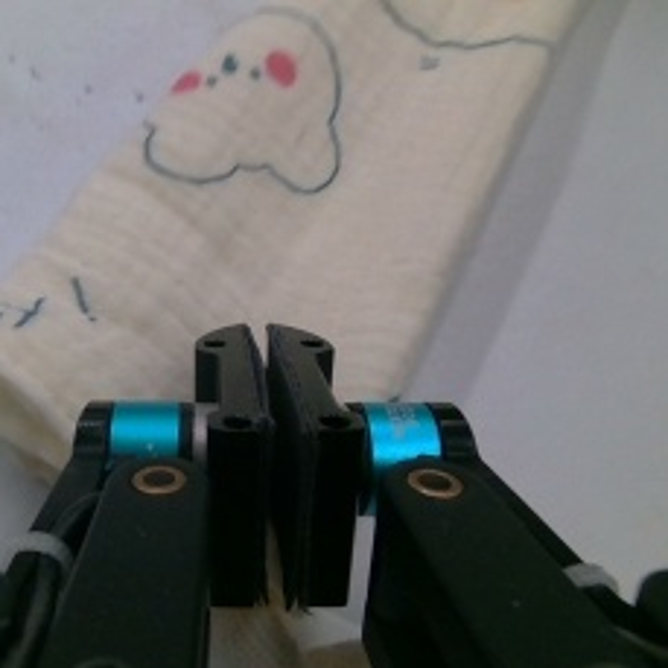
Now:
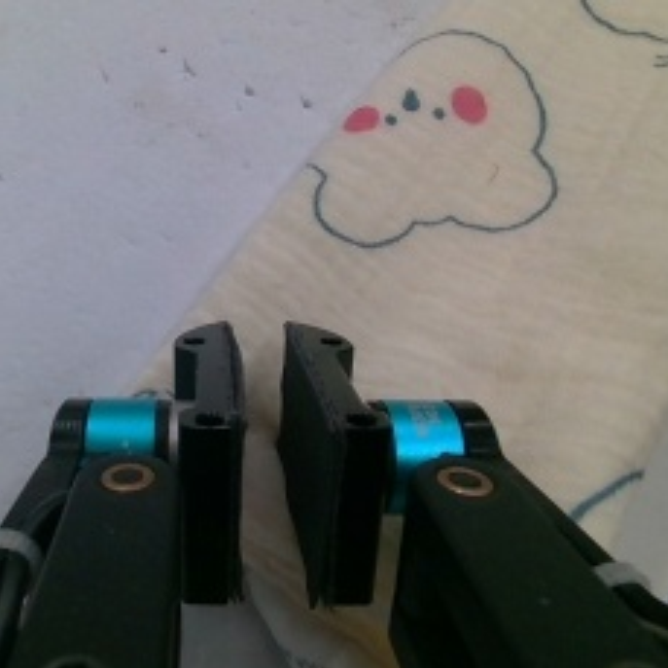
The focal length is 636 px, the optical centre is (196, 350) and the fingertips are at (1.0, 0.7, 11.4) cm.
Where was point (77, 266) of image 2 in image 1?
out of view
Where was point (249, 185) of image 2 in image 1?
[83, 164]
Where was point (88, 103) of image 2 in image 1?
out of view
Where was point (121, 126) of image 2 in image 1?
out of view
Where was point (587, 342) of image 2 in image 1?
[369, 289]
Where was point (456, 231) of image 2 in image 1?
[270, 181]
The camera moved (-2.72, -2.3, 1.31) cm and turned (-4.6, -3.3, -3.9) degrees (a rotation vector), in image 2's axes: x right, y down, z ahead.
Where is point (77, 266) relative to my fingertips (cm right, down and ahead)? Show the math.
Match in image 1: out of view, so can't triangulate
Estimated depth ~ 13.1 cm
Right of the camera = (x - centre x) * depth / focal length = (77 - 196) * 13.1 / 636 = -2.5 cm
Down from the camera = (y - centre y) * depth / focal length = (266 - 350) * 13.1 / 636 = -1.7 cm
Offset = (right, down, depth) - fingertips = (-2.5, -1.7, 13.1) - (1.0, 0.7, 11.4) = (-3.5, -2.4, 1.7) cm
Between the fingers? no
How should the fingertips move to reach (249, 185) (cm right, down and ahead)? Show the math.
Match in image 1: (83, 164)
Lens distortion: small
Corrected for the turn = (83, 164) rotated by (4.6, 3.3, 3.9) degrees = (133, 103)
Disparity in x = 133 - 249 = -116 px
Pixels from centre = 133 - 196 = -63 px
Depth = (focal length * move right - pixels from centre * move ahead) / disparity = (636 * (-2.72) - (-63) * 1.31) / (-116) = (-1729.92 - (-82.53)) / (-116) = -1647.39 / (-116) = 14.2 cm
Right of the camera = (x - centre x) * depth / focal length = (249 - 196) * 14.2 / 636 = 1.2 cm
Down from the camera = (y - centre y) * depth / focal length = (185 - 350) * 14.2 / 636 = -3.7 cm
Offset = (right, down, depth) - fingertips = (1.2, -3.7, 14.2) - (1.0, 0.7, 11.4) = (0.2, -4.4, 2.8) cm
Between the fingers? no
